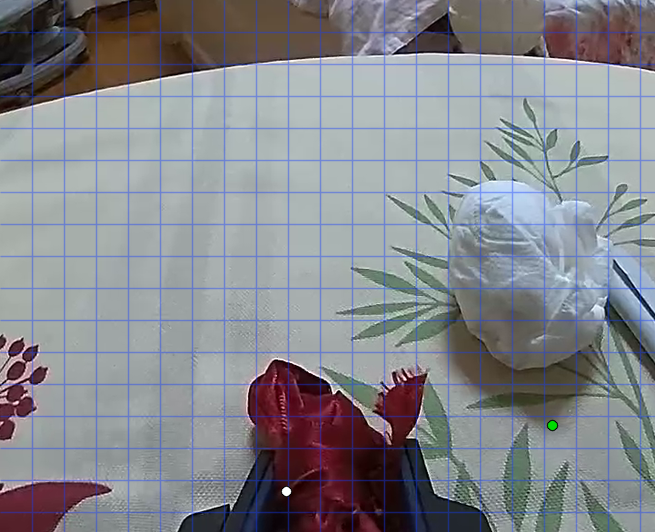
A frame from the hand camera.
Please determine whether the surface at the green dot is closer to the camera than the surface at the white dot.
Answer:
nope
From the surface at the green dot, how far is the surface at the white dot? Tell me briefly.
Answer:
~7.5cm
